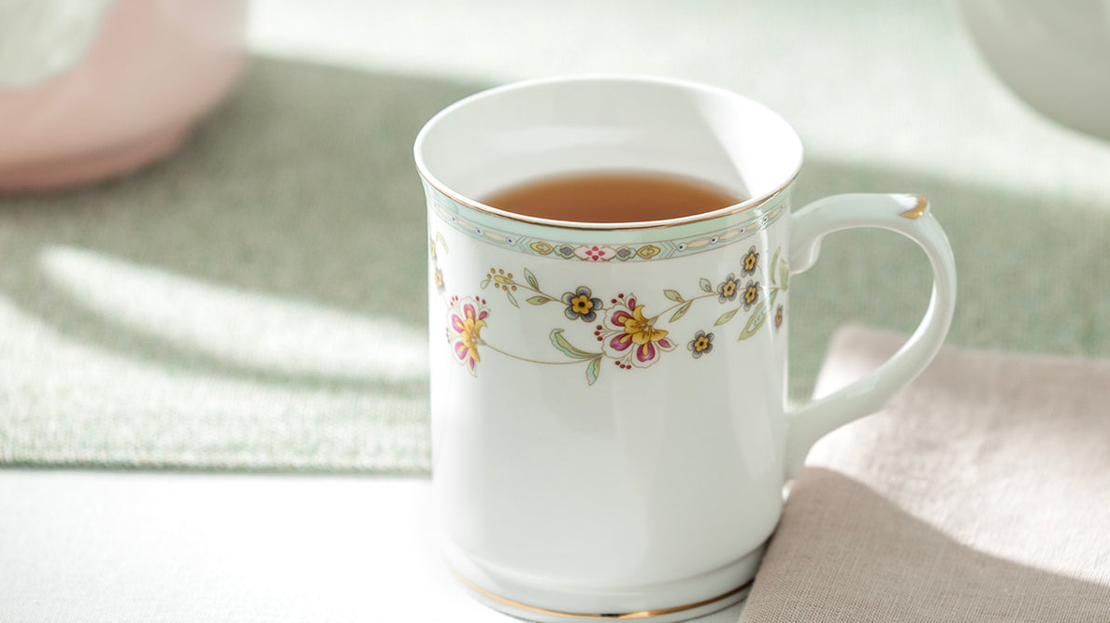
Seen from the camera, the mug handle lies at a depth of 471 millimetres.
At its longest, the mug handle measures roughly 64 millimetres.
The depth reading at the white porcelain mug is 436 millimetres.
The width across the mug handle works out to 36 millimetres.
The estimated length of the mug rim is 79 millimetres.
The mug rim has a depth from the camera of 423 millimetres.
